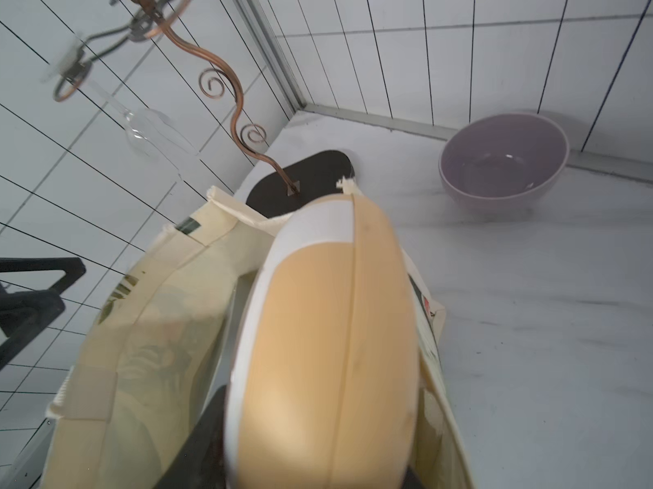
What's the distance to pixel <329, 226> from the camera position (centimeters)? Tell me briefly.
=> The z-distance from the camera to pixel <329, 226> is 7.6 centimeters.
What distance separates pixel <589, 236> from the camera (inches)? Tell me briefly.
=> From the lens, pixel <589, 236> is about 12.7 inches away.
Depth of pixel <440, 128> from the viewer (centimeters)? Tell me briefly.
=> Pixel <440, 128> appears at a camera distance of 46.7 centimeters.
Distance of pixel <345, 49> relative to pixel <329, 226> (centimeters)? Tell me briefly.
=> Pixel <329, 226> and pixel <345, 49> are 49.3 centimeters apart.
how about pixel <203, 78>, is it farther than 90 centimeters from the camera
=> no
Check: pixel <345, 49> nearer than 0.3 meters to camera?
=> no
